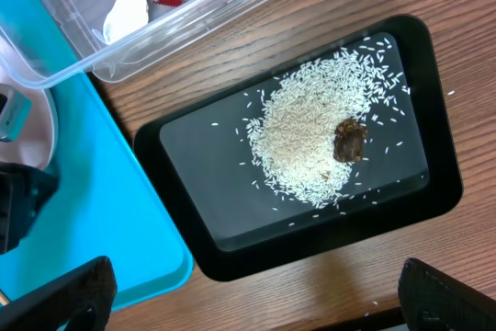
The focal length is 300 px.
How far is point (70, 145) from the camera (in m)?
0.320
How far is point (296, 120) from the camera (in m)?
0.297
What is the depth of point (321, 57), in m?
0.278
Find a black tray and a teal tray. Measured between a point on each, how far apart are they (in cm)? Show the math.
Black tray: pixel (246, 238), depth ≈ 35.0 cm
Teal tray: pixel (104, 217), depth ≈ 34.7 cm
Offset across the image ≈ 16.9 cm
Depth offset = 35.0 - 34.7 = 0.3 cm
Total distance = √(offset across the image² + depth offset²) = √(16.9² + 0.3²) = 16.9 cm
